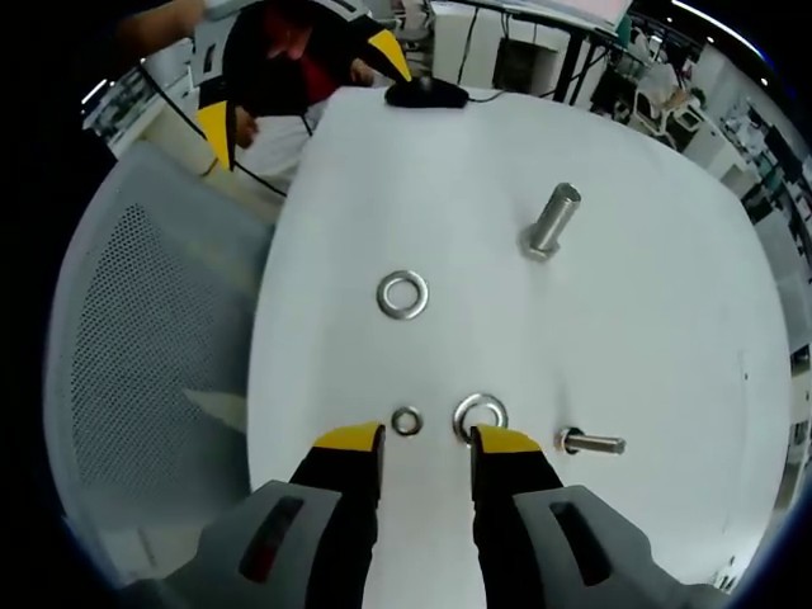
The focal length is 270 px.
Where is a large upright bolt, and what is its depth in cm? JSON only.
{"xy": [553, 217], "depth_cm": 15.5}
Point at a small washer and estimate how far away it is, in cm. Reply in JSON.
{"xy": [407, 420], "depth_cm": 15.8}
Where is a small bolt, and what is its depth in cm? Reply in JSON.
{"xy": [591, 442], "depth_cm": 11.3}
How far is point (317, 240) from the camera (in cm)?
20.8
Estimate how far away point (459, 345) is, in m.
0.174
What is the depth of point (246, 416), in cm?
16.9
